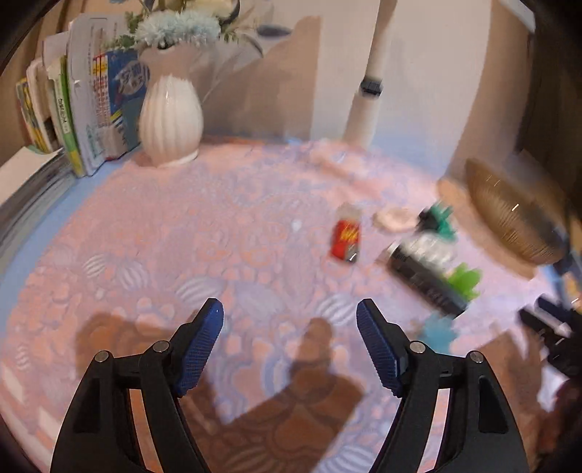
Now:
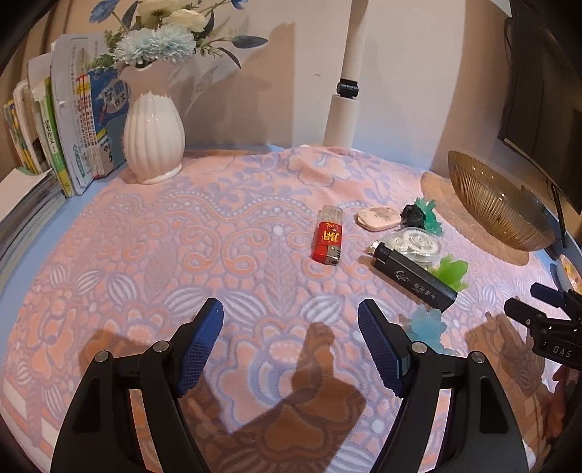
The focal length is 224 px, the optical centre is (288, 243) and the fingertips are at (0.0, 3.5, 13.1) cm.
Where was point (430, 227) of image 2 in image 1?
[445, 234]
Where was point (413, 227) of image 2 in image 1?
[429, 232]
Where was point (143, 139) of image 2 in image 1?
[161, 122]
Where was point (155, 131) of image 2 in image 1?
[173, 115]
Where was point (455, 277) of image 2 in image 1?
[467, 285]
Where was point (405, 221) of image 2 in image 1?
[421, 225]
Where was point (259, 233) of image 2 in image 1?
[277, 225]
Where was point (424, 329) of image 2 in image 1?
[436, 334]
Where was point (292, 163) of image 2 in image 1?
[311, 157]
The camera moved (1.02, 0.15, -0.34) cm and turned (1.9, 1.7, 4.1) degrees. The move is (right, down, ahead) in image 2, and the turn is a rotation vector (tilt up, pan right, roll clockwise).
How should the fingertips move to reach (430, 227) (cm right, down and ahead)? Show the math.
Match in image 1: (445, 234)
Lens distortion: too large to triangulate
Estimated depth ≈ 21.8 cm
Right of the camera ≈ 16.1 cm
Down from the camera ≈ -1.7 cm
Offset = (right, down, depth) − fingertips = (16.1, -1.7, 21.8) − (0.0, 3.5, 13.1) = (16.1, -5.2, 8.7) cm
Between the fingers? no
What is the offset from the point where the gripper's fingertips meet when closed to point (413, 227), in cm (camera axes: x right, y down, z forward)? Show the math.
Match in image 1: (429, 232)
Lens distortion: too large to triangulate
Estimated depth ≈ 21.4 cm
Right of the camera ≈ 13.5 cm
Down from the camera ≈ -1.7 cm
Offset = (right, down, depth) − fingertips = (13.5, -1.7, 21.4) − (0.0, 3.5, 13.1) = (13.5, -5.2, 8.3) cm
Between the fingers? no
